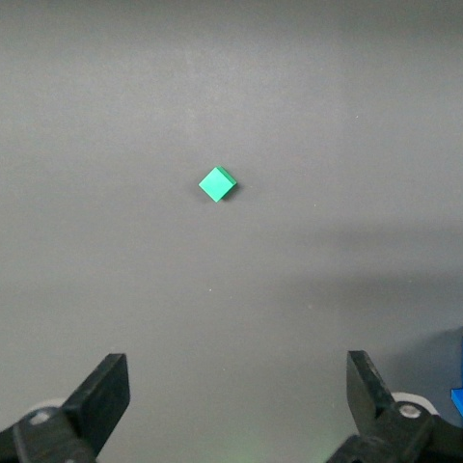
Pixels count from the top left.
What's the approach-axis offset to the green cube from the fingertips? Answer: 0.367 m.
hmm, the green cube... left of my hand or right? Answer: Left.
